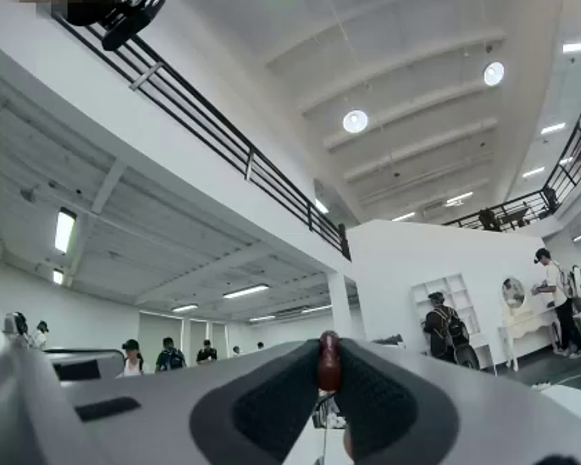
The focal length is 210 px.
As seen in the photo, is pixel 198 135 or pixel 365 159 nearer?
pixel 198 135

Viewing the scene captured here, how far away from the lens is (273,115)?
403.4cm

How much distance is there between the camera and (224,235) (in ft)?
9.666

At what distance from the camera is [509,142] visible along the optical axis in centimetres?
443.9

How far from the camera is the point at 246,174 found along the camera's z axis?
2.656 metres

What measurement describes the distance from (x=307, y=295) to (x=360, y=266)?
235.3 centimetres

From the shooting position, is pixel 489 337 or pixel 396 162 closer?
pixel 489 337

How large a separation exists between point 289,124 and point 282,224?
2.915 metres

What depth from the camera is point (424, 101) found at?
4511 millimetres

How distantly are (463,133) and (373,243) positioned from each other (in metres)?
5.139

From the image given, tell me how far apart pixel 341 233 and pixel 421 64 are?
16.291 ft

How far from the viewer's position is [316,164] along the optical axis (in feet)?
16.865

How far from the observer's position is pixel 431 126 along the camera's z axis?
5284 mm

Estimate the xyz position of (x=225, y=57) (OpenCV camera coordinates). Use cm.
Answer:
(-126.4, -308.2, 310.3)

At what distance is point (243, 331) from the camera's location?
8103 millimetres

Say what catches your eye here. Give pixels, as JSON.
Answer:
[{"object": "spoon", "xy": [327, 366]}]

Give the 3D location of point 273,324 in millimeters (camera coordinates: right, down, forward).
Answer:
(-720, 3603, 7835)

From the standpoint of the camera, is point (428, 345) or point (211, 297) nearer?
point (428, 345)
